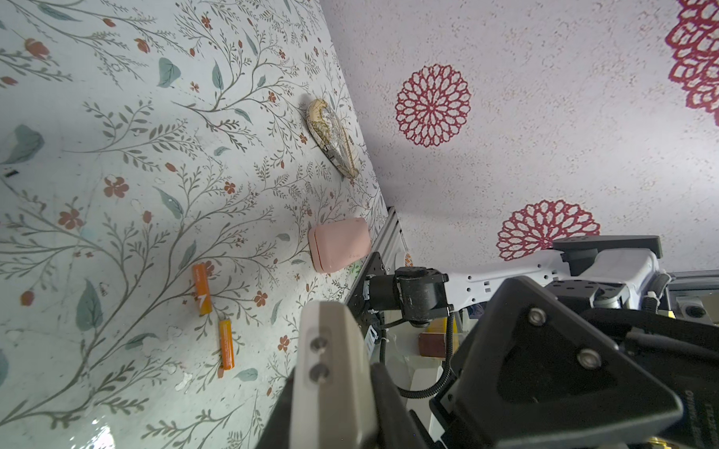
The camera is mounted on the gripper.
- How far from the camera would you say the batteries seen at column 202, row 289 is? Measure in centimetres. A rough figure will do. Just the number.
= 23
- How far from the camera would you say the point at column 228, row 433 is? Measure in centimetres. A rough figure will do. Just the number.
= 24
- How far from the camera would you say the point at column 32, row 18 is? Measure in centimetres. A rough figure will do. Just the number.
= 17
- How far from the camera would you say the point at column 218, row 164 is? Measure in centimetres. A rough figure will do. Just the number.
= 28
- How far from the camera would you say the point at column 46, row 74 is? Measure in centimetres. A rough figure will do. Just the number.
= 17
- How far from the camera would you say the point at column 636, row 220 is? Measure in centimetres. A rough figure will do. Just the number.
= 62
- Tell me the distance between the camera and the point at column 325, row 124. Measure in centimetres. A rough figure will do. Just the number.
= 44
